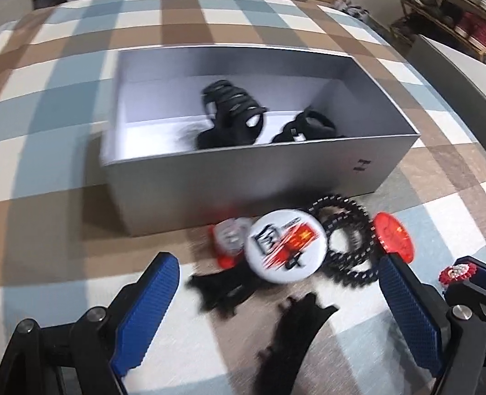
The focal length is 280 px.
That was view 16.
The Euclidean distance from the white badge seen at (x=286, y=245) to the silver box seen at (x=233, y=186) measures 4.0 cm.
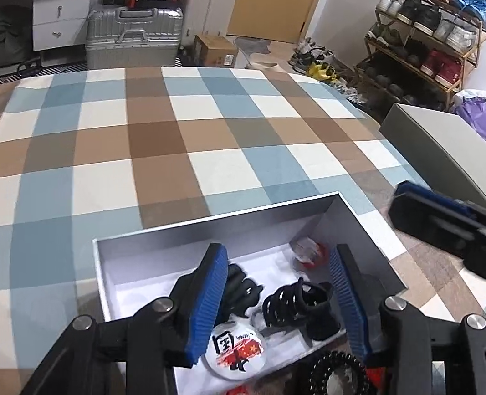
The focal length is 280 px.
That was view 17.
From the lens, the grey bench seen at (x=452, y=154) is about 37.4 cm away.
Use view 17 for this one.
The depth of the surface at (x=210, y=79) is 43.0 cm.
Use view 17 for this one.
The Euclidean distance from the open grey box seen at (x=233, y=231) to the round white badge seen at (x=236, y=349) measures 8.1 cm.
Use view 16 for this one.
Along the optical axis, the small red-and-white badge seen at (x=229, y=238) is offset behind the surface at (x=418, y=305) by 7.8 cm.
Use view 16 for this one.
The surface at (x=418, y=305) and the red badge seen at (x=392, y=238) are 10.5 cm apart.
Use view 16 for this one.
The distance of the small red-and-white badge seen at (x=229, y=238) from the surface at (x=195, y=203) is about 2.5 cm.
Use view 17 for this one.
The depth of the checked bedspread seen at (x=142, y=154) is 28.3 cm.
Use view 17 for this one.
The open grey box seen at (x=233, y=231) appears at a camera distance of 19.1 cm.
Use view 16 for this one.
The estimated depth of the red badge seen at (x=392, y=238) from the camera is 16.5 cm.
